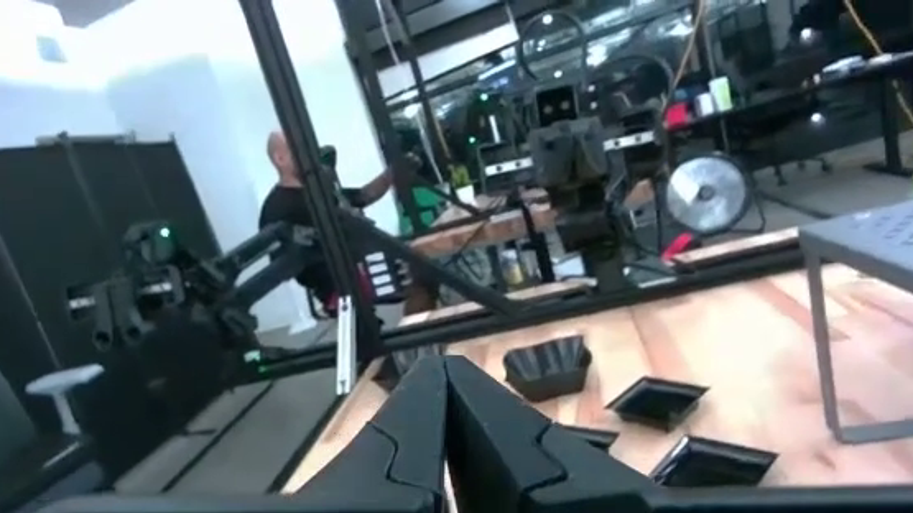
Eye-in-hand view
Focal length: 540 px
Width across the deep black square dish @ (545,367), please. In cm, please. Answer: approximately 8.5 cm
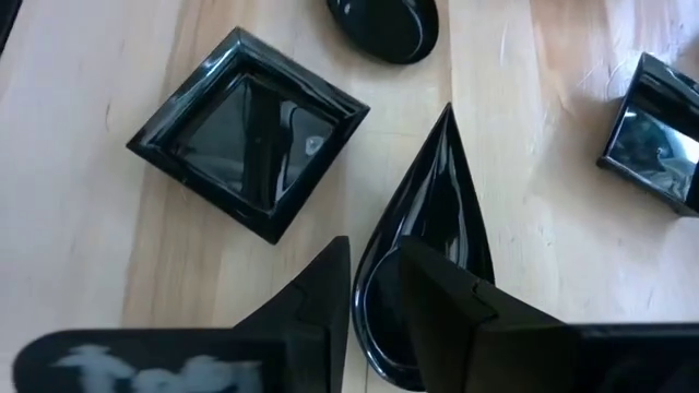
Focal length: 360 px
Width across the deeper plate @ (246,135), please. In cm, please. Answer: approximately 6.3 cm
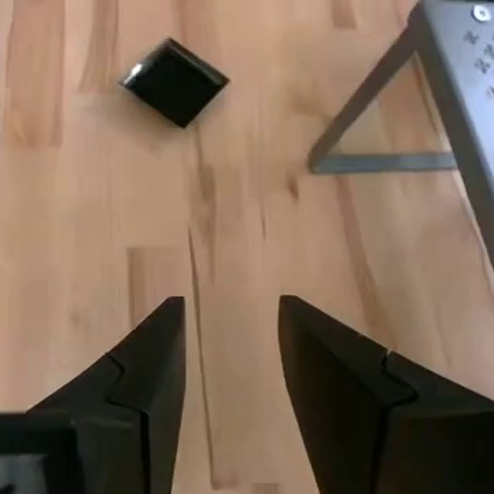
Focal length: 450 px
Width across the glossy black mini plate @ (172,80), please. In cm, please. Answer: approximately 6.1 cm
